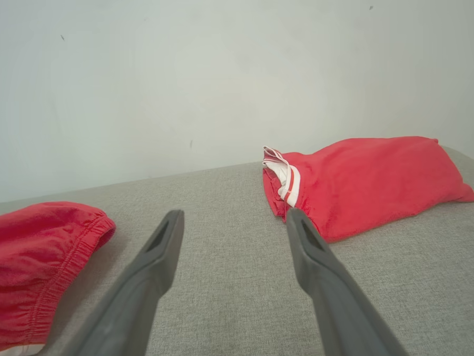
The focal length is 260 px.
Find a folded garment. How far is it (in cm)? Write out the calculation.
Position in the image: (366, 174)
Edges: (267, 197), (462, 178)
Size in the image = sqrt((462 - 267)^2 + (197 - 178)^2) = 196 px
Real size: about 20.5 cm
Distance from the camera = focal length * real size / size in the image = 260 * 20.5 / 196 = 27.2 cm
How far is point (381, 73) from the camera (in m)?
0.490
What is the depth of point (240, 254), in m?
0.235
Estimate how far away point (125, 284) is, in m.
0.071
